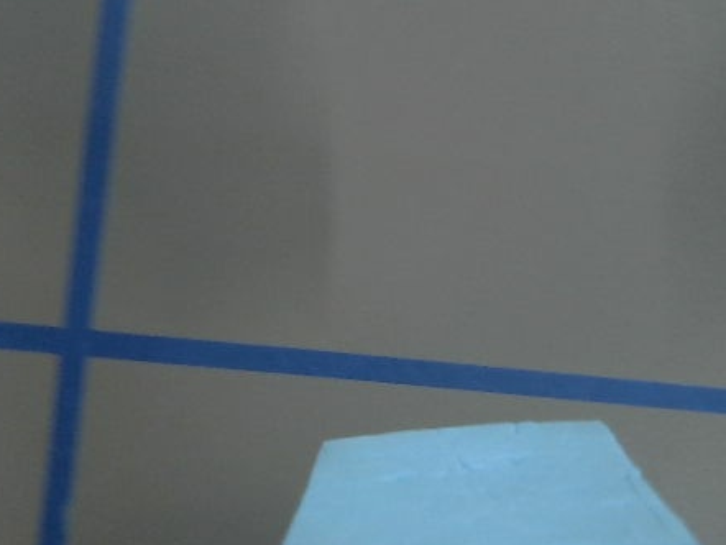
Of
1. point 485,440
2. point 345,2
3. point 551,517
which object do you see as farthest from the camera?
point 345,2

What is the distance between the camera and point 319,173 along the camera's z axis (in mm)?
281

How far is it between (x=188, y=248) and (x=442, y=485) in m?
0.17

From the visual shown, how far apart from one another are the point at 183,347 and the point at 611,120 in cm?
18.0

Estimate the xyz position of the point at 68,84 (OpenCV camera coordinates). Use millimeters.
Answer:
(-104, -67, 278)

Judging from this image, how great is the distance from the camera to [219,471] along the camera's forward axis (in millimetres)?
288

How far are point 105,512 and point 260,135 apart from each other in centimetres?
15.0

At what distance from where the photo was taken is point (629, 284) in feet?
0.94

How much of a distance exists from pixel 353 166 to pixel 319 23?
53mm

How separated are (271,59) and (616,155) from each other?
0.435ft

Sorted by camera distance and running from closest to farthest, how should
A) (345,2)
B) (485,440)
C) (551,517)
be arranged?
(551,517)
(485,440)
(345,2)

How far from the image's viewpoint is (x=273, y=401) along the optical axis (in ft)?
0.94

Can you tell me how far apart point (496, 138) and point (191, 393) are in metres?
0.15

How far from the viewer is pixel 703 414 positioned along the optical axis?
0.29m

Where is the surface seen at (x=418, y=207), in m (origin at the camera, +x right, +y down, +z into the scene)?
(0.020, -0.024, 0.282)

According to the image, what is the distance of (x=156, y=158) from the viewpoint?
11.02 inches

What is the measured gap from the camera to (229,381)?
0.29m

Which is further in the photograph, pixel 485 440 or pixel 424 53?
pixel 424 53

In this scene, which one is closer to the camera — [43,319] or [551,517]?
[551,517]

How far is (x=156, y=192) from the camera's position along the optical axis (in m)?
0.28

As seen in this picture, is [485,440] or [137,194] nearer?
[485,440]

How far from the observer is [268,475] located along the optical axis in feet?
0.95

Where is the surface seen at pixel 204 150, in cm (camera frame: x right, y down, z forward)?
(-5.7, -4.4, 28.0)
